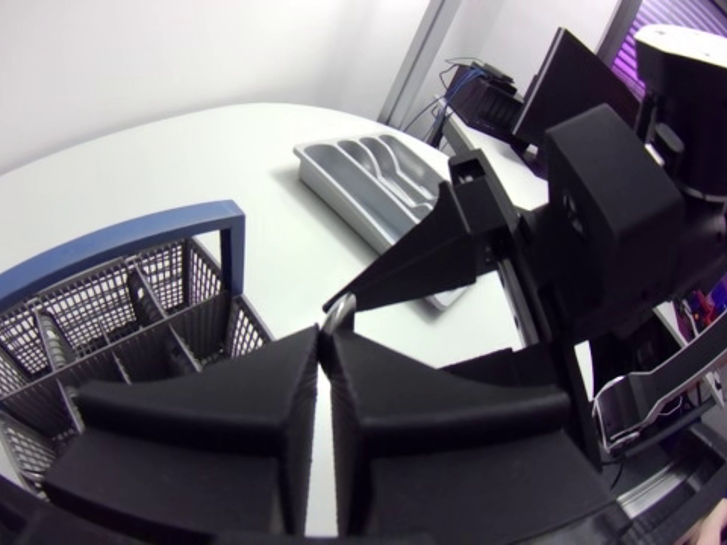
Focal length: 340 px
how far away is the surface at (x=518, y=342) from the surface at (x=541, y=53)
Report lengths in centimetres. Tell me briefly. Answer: approx 186.8 cm
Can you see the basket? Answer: Yes
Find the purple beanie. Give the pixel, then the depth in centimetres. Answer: The camera can't see the purple beanie from here.
